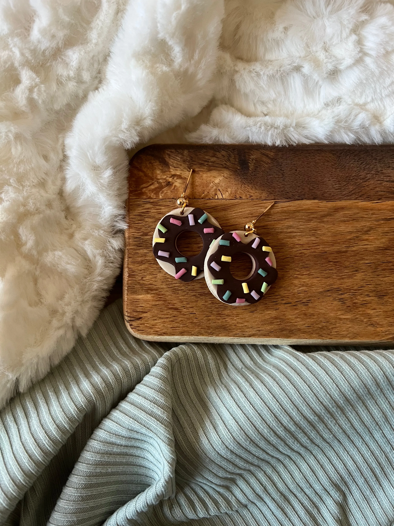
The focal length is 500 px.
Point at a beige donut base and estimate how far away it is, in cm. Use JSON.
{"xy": [210, 276], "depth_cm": 21.8}
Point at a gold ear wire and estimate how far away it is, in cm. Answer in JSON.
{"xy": [183, 197], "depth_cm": 22.8}
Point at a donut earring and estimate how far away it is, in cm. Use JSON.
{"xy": [173, 233], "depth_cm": 22.1}
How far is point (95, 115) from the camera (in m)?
0.214
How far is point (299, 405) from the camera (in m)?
0.204
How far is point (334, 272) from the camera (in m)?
0.223
